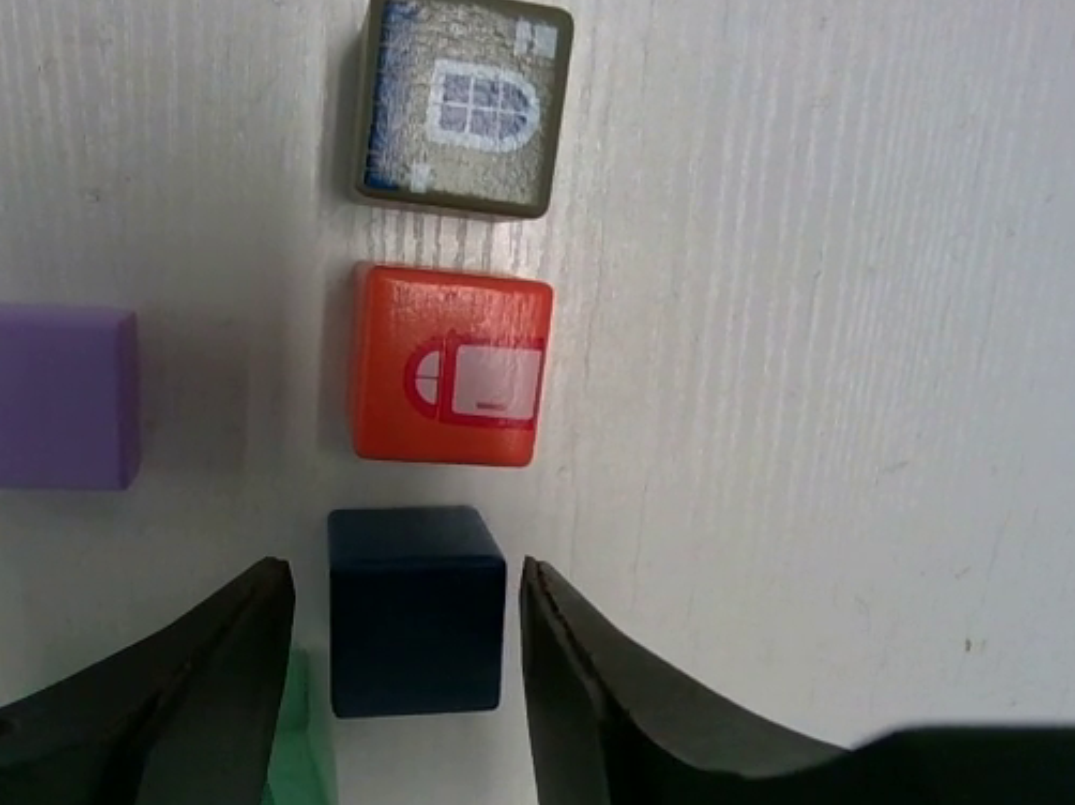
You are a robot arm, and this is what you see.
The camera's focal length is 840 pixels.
Would you need to add to the purple cube at pixel [37, 380]'s x-coordinate to reach the centre's x?
yes
Which side of the image, right or left, is farther from the purple cube at pixel [37, 380]?
right
